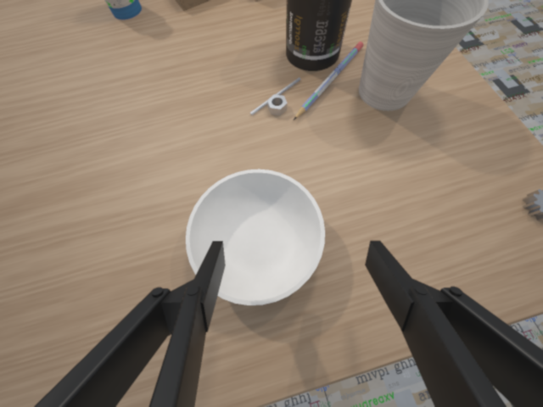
lens-to-nut at column 275, row 102 distance (centimetres) ... 26.6
straight-line distance the nut at column 275, row 102 to the pencil at column 329, row 80 (centimetres) ... 6.8
estimated depth of the cup at column 411, row 46 (centimetres) ... 18.5
the spot at pixel column 429, row 405 rearward offset from the pencil at column 329, row 80 (centimetres) ... 39.9
distance to the spot at pixel column 361, row 400 minus distance to the spot at pixel column 135, row 36 (centimetres) ... 35.3
depth to the bowl at column 258, row 235 (centimetres) ... 20.8
